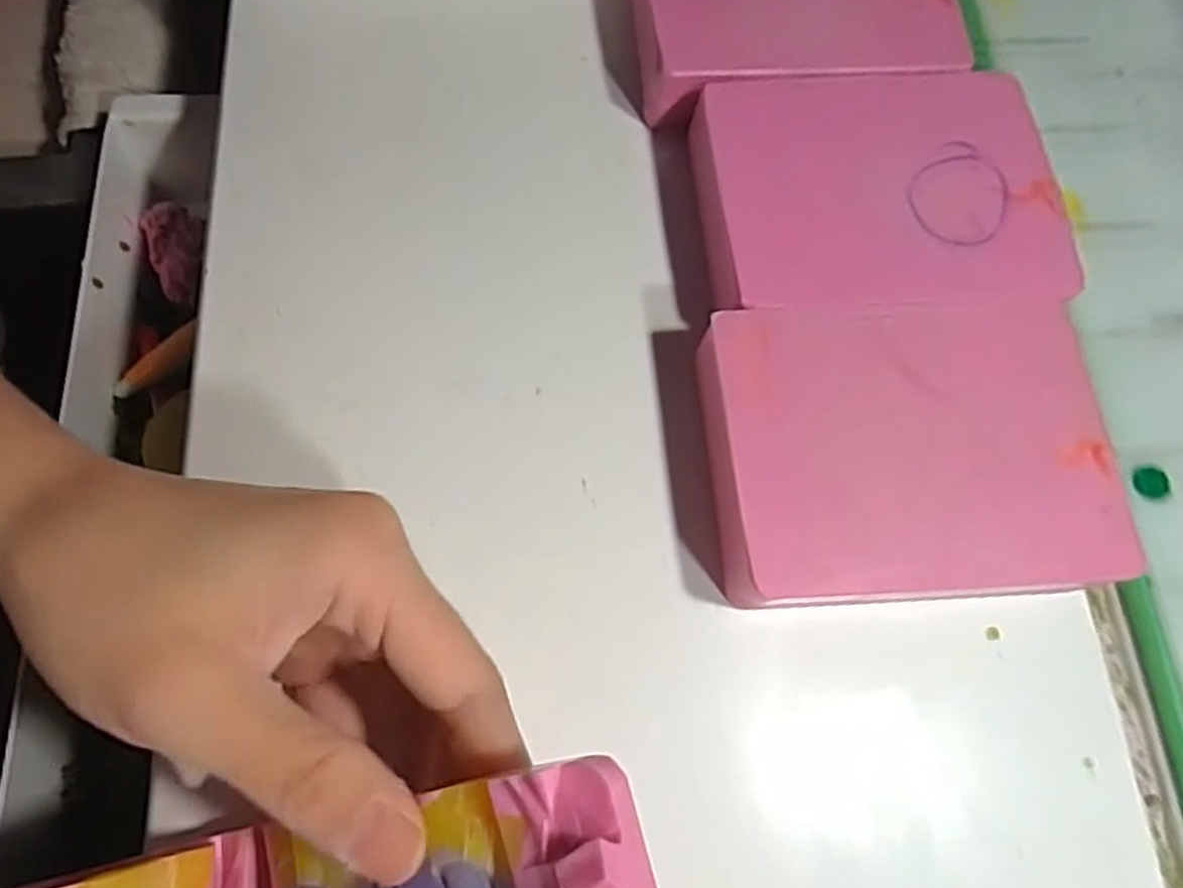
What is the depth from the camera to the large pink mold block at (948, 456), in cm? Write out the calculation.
Edges: (707, 456), (1115, 456)
True size across the line of sight ~ 11.2 cm
Size in pixels = 1115 - 707 = 408 px
Focal length ~ 800 px
Depth = focal length * true size / size in pixels = 800 * 11.2 / 408 = 22.0 cm
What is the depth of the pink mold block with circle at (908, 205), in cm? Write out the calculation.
Edges: (696, 196), (1057, 183)
True size across the line of sight ~ 11.1 cm
Size in pixels = sqrt((1057 - 696)**2 + (196 - 183)**2) = 361 px
Depth = focal length * true size / size in pixels = 800 * 11.1 / 361 = 24.6 cm
